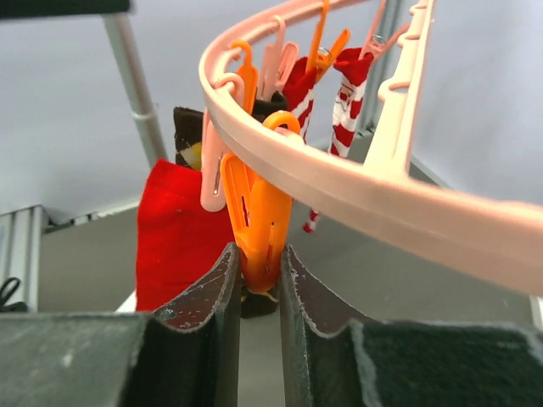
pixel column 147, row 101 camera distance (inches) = 13.1
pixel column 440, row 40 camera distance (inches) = 22.8
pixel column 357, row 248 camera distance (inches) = 21.3
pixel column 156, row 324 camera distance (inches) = 1.3
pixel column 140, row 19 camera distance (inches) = 18.9
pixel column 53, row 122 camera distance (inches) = 20.7
